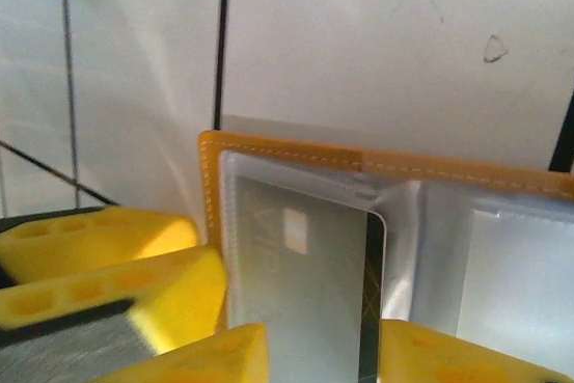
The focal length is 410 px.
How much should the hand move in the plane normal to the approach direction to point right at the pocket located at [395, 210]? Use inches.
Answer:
The in-plane displacement from the gripper axis to the pocket located at [395, 210] amounts to 0.7 inches right and 1.0 inches up.
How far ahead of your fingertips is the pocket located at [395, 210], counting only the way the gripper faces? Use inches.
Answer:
Estimated 0.6 inches.
